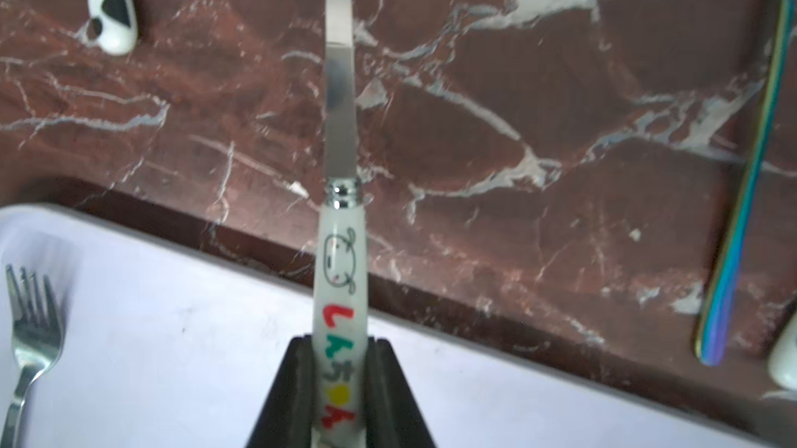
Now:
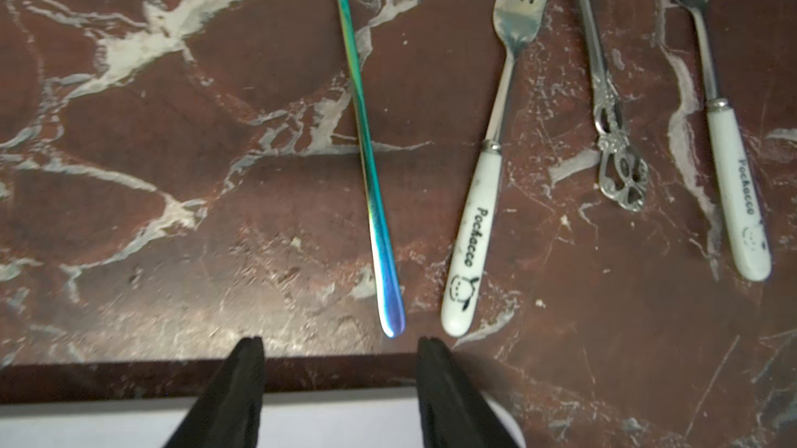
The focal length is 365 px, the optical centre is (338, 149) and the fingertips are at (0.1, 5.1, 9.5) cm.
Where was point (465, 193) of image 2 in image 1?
out of view
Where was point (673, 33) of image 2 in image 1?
out of view
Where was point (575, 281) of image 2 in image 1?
out of view
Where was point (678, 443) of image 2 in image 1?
out of view
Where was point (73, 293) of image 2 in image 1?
[412, 214]
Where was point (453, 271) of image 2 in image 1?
out of view
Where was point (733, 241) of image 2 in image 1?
out of view
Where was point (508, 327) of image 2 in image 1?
out of view
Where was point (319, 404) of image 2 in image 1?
[601, 393]
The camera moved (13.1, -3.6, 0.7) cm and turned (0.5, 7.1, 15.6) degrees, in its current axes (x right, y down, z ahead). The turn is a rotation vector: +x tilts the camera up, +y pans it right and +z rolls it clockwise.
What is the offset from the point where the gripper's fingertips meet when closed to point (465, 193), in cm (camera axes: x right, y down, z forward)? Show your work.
In image 1: out of view, so can't triangulate
Depth by eye ≈ 17.2 cm
Right of the camera = (x - centre x) * depth / focal length = (465 - 338) * 17.2 / 365 = 6.0 cm
Down from the camera = (y - centre y) * depth / focal length = (193 - 149) * 17.2 / 365 = 2.1 cm
From the fingertips = (right, down, depth) - fingertips = (6.0, 2.1, 17.2) - (0.1, 5.1, 9.5) = (5.9, -3.0, 7.7) cm
Between the fingers? no
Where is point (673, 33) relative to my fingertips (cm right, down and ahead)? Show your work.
In image 1: out of view, so can't triangulate
Depth by eye ≈ 17.7 cm
Right of the camera ≈ 16.3 cm
Down from the camera ≈ -5.2 cm
From the fingertips = (right, down, depth) - fingertips = (16.3, -5.2, 17.7) - (0.1, 5.1, 9.5) = (16.2, -10.3, 8.2) cm
Between the fingers? no
